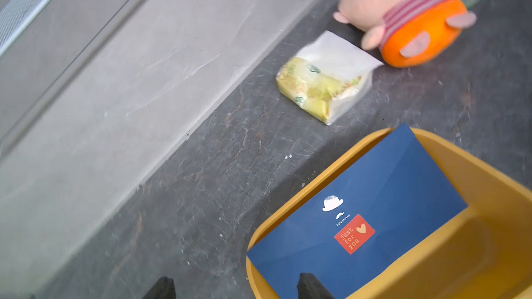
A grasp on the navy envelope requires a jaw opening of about 4.0 inches.
